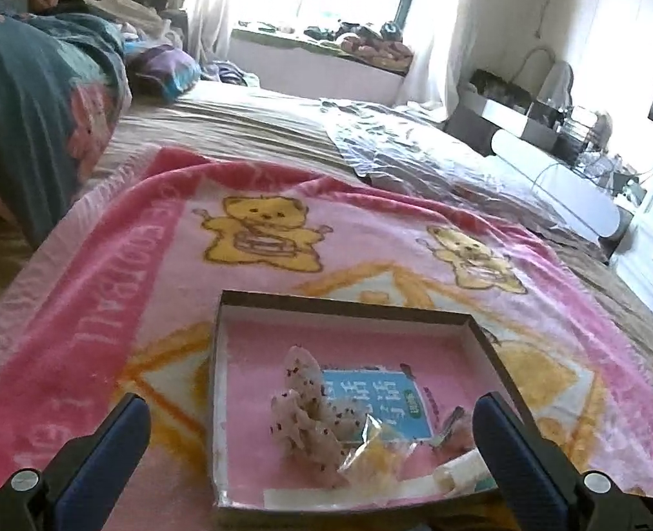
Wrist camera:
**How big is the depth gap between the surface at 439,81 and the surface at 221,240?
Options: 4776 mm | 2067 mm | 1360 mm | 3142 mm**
2067 mm

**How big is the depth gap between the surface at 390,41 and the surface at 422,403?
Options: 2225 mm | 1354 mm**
2225 mm

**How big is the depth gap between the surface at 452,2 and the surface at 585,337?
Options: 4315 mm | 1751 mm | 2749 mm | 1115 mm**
1751 mm

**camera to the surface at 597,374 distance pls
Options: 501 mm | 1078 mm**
501 mm

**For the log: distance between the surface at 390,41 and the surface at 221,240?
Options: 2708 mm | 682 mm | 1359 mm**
2708 mm

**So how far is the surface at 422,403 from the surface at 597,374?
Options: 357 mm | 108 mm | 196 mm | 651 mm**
357 mm

